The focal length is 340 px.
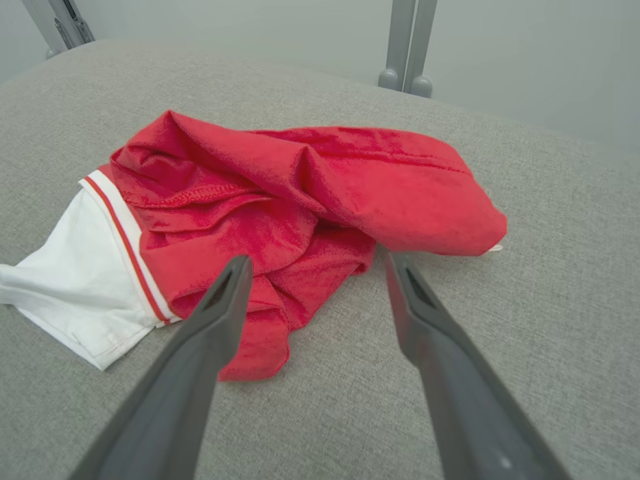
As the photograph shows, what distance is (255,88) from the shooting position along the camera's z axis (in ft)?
1.24

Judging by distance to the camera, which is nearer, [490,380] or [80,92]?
[490,380]

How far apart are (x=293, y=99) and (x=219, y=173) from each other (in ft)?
0.72

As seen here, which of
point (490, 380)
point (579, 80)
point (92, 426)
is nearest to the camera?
point (490, 380)

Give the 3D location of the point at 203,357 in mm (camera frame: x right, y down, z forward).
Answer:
(-25, 26, 73)

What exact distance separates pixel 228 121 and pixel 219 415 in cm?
26.4

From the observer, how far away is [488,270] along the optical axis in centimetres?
22.3

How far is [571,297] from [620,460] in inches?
3.43

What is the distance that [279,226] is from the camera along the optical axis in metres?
0.18

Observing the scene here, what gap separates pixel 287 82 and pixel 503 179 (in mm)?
254

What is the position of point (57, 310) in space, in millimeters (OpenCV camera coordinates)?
(-173, 47, 213)

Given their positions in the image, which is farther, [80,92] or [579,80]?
[579,80]

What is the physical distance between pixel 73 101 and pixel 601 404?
53.7 cm

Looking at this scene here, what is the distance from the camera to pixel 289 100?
35.7cm

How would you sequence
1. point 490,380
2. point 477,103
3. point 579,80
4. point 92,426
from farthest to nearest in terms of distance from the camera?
point 477,103 > point 579,80 > point 92,426 > point 490,380

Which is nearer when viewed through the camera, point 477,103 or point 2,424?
point 2,424

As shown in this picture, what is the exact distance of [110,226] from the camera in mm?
214

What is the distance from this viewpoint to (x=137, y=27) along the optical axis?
90.3 cm

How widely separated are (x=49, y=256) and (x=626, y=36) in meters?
0.72

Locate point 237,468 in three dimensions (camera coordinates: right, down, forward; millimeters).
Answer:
(-41, 114, 166)

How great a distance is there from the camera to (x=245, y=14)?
725 mm

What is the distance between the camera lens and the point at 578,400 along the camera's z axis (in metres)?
0.18

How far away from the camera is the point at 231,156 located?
0.16 meters
